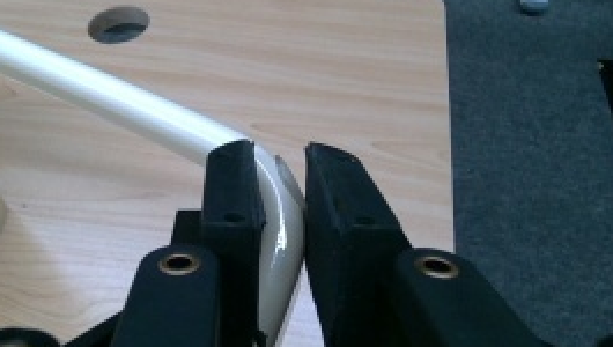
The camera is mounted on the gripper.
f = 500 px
Tell me if the point at column 35, row 160 is nearer to the camera than 50 cm. Write 1 for yes and 0 for no. 1
camera to the point at column 466, row 119 distance pls
In centimeters, please. The distance from the camera to the point at column 466, row 119 is 122.3 cm.
Along the viewing direction, how far away is the point at column 588, row 26 in centimeters? The depth of the point at column 588, row 26 is 145.3 cm.
